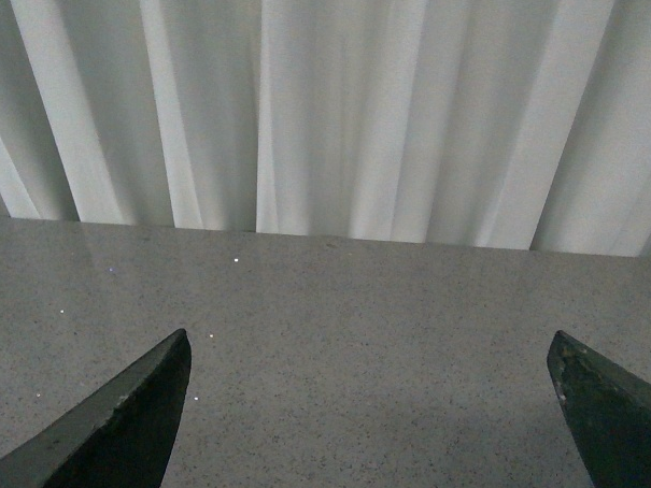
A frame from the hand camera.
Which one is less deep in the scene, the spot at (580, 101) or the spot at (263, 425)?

The spot at (263, 425)

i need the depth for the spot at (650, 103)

0.542 m

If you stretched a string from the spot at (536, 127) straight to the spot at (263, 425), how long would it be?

0.497 m

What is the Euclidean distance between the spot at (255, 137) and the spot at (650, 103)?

0.522 m

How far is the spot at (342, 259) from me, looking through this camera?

0.637 m

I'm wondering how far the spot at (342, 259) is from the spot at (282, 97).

0.241 m

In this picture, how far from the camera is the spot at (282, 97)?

0.563 m

